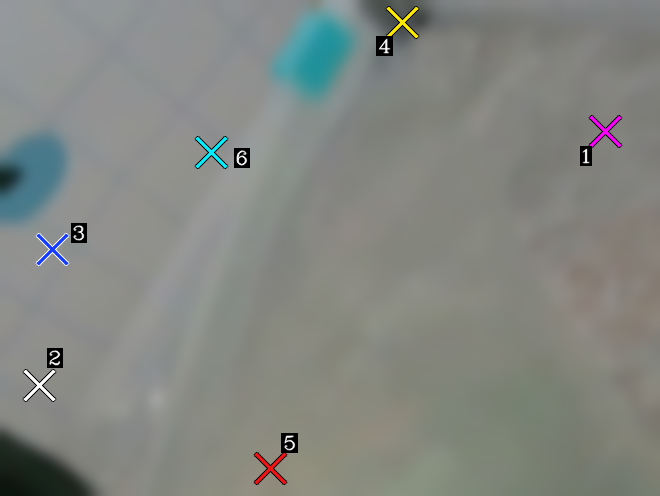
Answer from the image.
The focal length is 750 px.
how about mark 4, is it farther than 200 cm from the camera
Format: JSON {"value": false}
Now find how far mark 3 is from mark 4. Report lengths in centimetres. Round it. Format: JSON {"value_cm": 43}
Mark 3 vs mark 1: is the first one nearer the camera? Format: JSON {"value": false}
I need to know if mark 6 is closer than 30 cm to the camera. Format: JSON {"value": false}
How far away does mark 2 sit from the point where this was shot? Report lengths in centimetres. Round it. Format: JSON {"value_cm": 69}
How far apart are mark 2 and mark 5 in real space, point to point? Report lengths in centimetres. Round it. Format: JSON {"value_cm": 26}
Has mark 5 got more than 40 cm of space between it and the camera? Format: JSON {"value": true}
